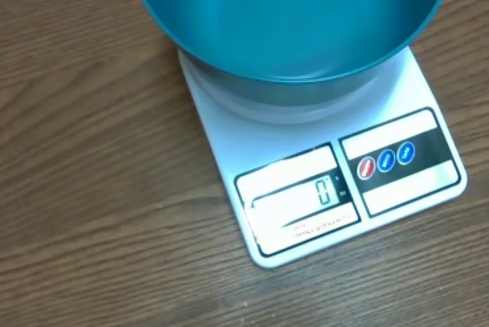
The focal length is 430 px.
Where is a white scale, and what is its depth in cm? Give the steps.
Position in the image: (341, 164)
Edge pixels: (217, 165), (429, 86)
Apparent size = sqrt((429 - 217)^2 + (165 - 86)^2) = 226 px
Physical size ≈ 15.2 cm
Distance = focal length * physical size / apparent size = 430 * 15.2 / 226 = 28.9 cm
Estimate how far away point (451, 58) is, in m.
0.321
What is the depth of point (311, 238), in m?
0.273
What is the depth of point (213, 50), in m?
0.270
